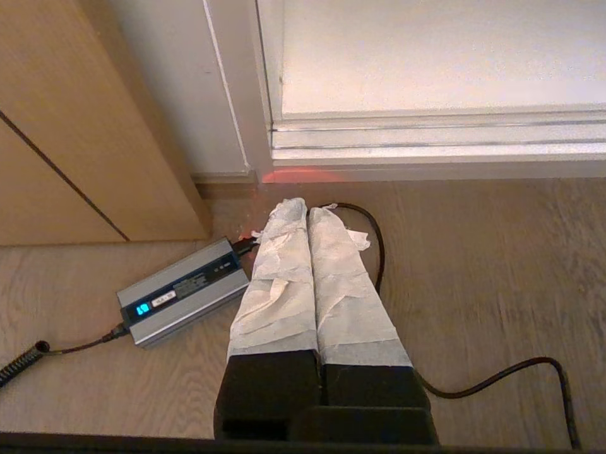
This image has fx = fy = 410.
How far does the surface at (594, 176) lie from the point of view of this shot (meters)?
0.846 meters.
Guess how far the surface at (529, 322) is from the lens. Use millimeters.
730 millimeters.
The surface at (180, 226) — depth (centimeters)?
72.7 centimeters.
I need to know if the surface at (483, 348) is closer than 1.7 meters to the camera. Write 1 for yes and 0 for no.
1
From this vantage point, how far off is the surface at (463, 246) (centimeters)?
79.1 centimeters.
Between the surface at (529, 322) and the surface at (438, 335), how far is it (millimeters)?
155 millimeters.
